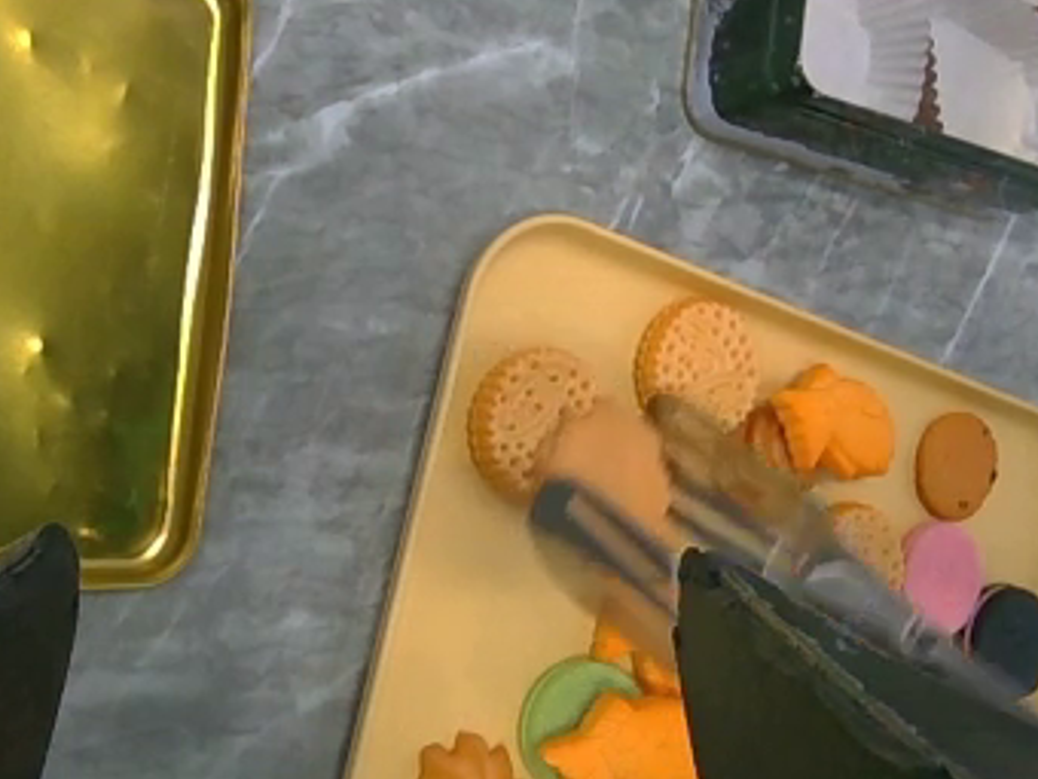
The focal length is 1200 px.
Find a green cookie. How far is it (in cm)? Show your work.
Position in the image: (569, 685)
Edge pixels: (525, 764), (606, 664)
Size in the image = √((606 − 525)² + (764 − 664)²) = 129 px
Real size ≈ 4.1 cm
Depth = focal length × real size / size in the image = 1200 × 4.1 / 129 = 38.1 cm
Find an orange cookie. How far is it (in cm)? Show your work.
Position in the image: (535, 389)
Edge pixels: (483, 474), (563, 351)
Size in the image = √((563 − 483)² + (474 − 351)²) = 147 px
Real size ≈ 4.7 cm
Depth = focal length × real size / size in the image = 1200 × 4.7 / 147 = 38.4 cm
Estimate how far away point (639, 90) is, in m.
0.405
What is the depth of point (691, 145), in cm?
41.5
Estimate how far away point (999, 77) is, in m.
0.466
